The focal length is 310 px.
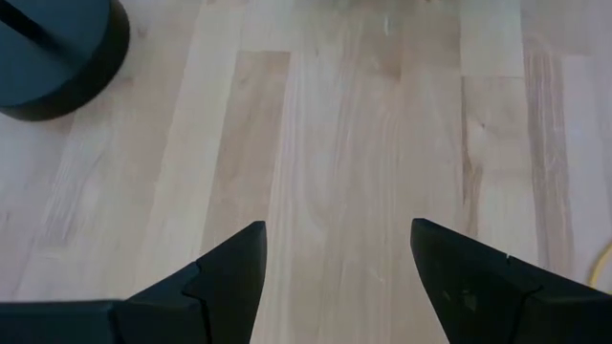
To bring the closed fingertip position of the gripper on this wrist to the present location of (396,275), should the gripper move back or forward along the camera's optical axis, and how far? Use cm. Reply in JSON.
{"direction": "forward", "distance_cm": 10.0}

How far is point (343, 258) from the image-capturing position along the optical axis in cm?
21.7

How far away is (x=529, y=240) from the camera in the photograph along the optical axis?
20.6cm

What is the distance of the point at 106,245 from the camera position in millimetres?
239

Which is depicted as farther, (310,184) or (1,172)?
(1,172)

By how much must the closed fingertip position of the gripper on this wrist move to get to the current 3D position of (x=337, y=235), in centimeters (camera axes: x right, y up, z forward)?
(1.0, -2.4, 11.2)

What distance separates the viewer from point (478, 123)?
23.2 centimetres

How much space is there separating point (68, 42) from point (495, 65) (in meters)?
0.36

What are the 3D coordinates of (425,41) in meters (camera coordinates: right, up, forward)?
(0.097, 0.111, 0.255)

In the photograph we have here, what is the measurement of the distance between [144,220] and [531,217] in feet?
0.93

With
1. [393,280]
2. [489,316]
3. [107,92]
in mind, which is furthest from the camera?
[107,92]

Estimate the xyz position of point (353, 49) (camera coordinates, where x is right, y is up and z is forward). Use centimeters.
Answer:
(3.8, 10.7, 26.1)

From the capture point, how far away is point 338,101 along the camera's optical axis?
0.819 feet

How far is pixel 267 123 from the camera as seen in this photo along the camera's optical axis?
251 mm

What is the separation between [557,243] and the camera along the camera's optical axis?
8.03 inches

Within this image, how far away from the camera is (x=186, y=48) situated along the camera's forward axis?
28.1 centimetres

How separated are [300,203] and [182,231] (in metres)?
0.09

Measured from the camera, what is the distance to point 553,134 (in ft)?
0.73

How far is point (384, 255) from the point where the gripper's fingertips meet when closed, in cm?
11.9

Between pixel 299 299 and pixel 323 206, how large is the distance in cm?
6.7

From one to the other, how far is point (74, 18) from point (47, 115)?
0.09m

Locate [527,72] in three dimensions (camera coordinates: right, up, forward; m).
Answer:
(0.170, 0.081, 0.238)

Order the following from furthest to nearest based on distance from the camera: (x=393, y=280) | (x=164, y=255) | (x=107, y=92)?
1. (x=107, y=92)
2. (x=164, y=255)
3. (x=393, y=280)

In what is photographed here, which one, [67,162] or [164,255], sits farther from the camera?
[67,162]

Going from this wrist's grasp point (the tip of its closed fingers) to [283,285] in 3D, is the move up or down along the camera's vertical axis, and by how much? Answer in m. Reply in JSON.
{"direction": "down", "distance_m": 0.058}

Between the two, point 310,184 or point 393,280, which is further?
point 310,184

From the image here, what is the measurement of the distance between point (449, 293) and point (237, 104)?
221mm
